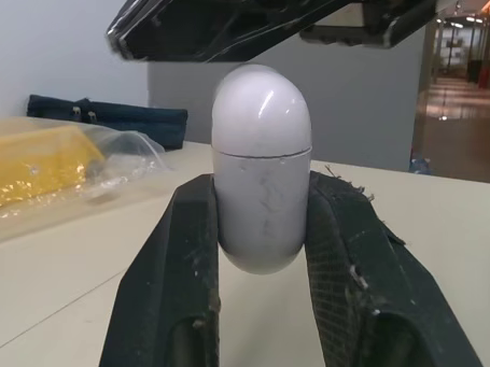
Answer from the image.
**Quick question, how long is the white earbud case?**
about 0.043 meters

